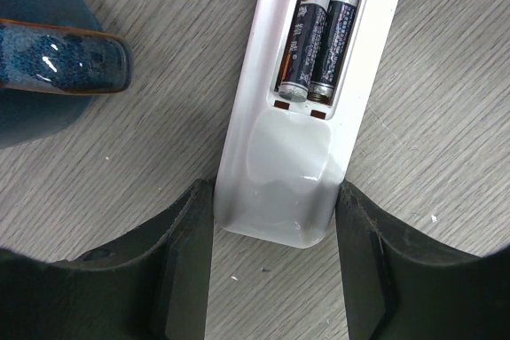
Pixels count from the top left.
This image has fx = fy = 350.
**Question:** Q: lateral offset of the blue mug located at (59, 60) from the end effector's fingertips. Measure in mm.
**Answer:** left by 45 millimetres

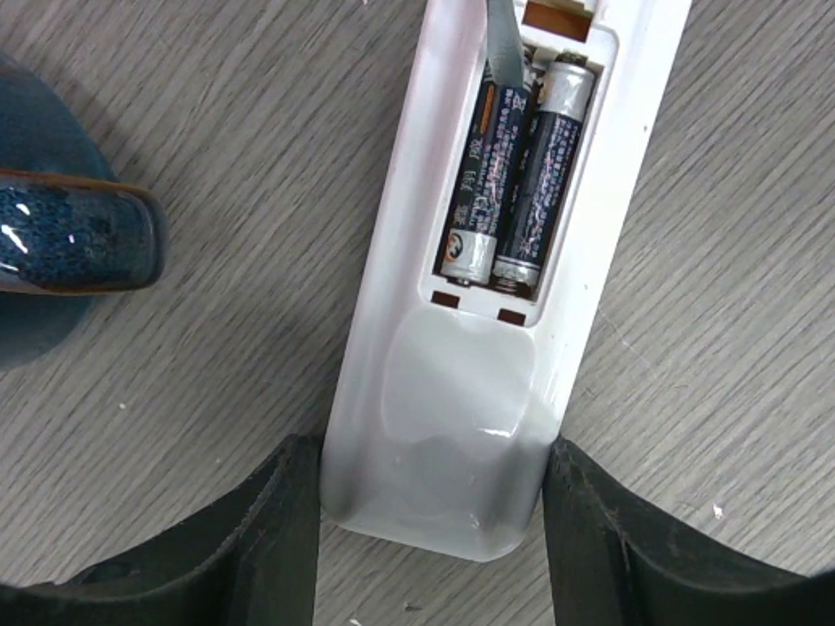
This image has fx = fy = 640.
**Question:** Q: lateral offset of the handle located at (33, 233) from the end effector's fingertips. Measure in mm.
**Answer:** left by 47 millimetres

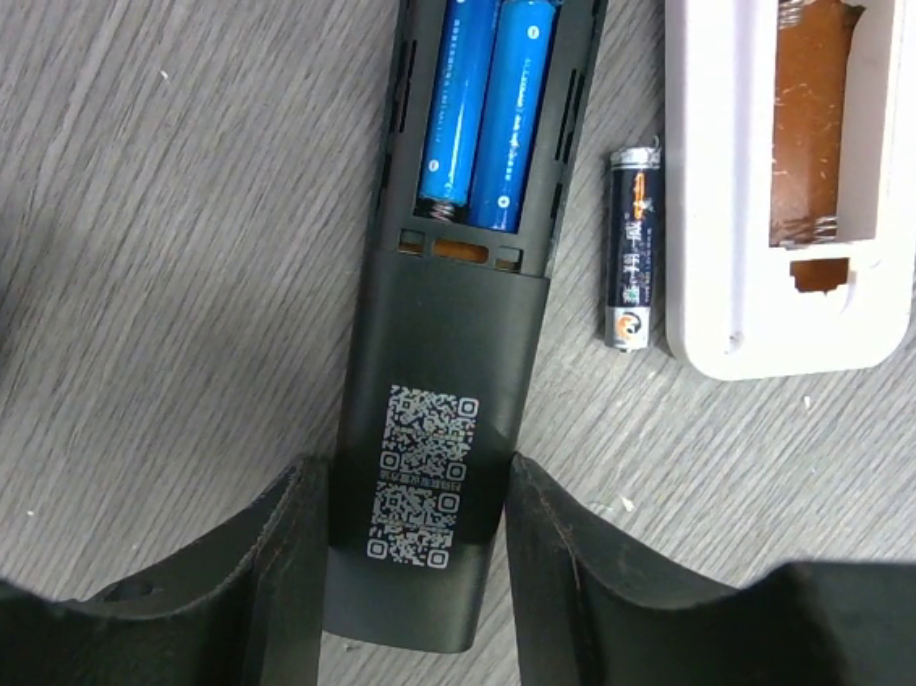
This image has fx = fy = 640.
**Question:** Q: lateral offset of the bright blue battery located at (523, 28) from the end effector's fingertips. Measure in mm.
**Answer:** right by 21 millimetres

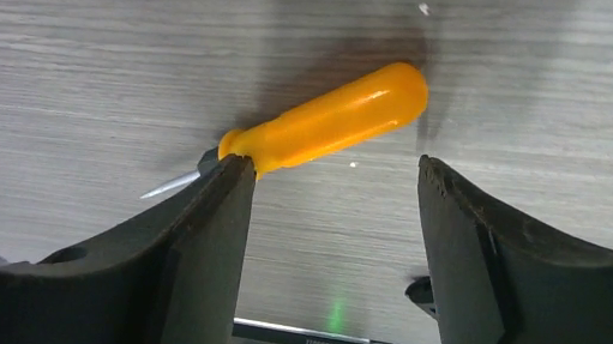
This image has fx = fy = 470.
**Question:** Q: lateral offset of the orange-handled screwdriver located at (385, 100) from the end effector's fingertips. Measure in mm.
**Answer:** right by 14 millimetres

